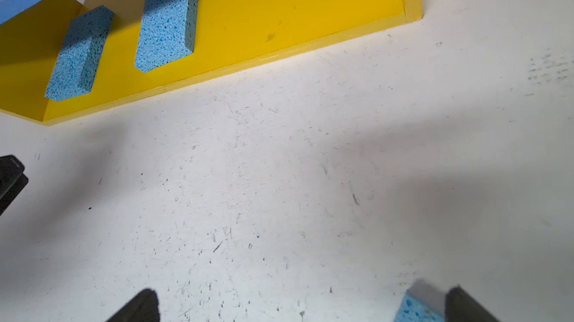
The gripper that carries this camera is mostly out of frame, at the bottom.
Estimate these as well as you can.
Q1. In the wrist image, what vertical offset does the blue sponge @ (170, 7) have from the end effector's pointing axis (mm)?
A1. Up 66mm.

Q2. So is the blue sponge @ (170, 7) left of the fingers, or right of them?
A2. Left.

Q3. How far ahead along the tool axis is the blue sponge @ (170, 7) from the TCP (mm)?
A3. Roughly 294mm.

